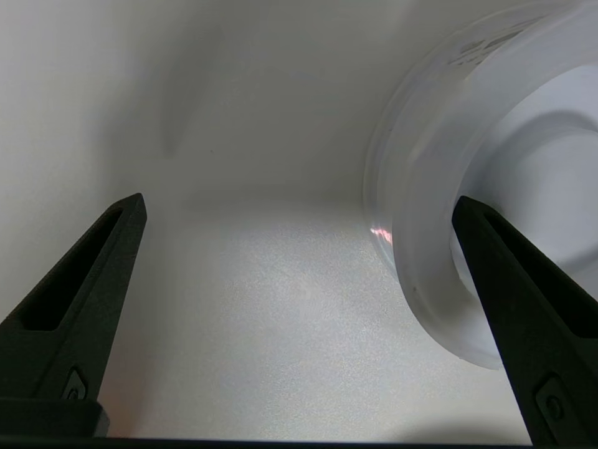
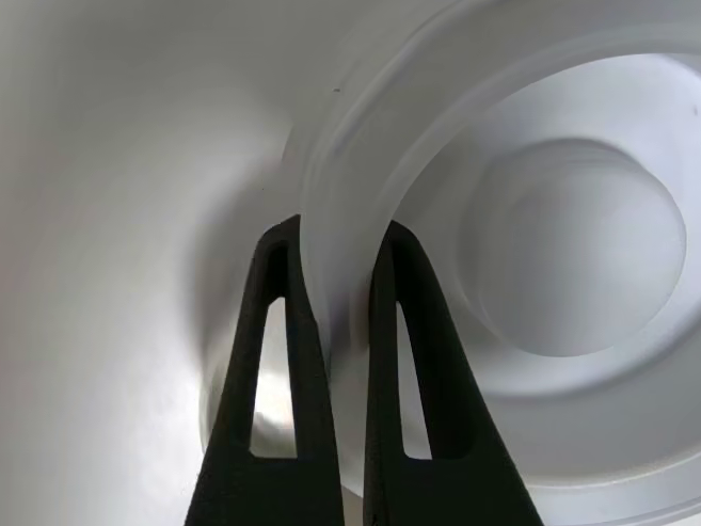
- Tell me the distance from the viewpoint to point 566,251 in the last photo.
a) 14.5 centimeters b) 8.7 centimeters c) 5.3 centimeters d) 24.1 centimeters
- a
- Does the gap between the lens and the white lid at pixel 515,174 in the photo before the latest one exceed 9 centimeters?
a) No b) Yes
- b
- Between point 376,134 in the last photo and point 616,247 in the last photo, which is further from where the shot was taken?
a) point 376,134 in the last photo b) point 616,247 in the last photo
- b
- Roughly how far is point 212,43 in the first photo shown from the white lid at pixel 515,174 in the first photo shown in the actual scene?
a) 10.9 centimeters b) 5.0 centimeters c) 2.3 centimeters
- a
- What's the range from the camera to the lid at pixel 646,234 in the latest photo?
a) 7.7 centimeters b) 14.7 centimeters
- b
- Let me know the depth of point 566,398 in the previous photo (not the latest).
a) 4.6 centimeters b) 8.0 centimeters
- b
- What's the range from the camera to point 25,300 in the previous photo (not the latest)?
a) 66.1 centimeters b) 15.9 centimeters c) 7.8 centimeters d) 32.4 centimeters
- c
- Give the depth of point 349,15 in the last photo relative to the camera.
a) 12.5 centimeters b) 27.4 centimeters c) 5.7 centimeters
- b
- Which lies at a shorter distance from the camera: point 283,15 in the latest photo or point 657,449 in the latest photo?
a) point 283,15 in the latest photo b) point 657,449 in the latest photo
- b
